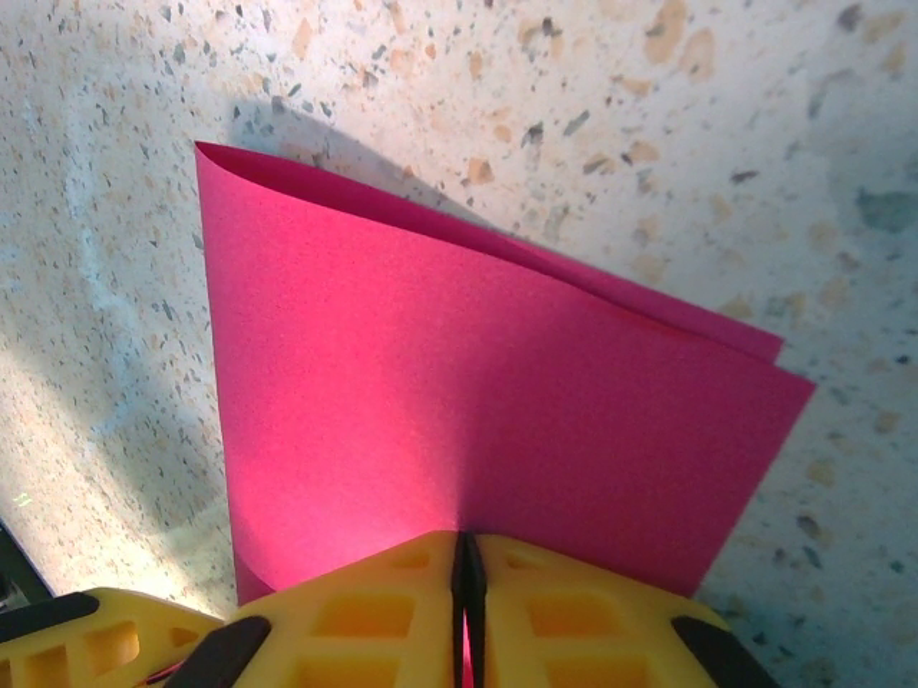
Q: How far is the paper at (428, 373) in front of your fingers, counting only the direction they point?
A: 0.6 cm.
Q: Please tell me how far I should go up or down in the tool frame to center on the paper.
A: 3.2 cm up.
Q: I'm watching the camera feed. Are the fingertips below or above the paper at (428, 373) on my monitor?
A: Below.
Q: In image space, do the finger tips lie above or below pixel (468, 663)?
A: Above.
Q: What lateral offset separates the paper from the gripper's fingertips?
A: 0.6 cm to the left.
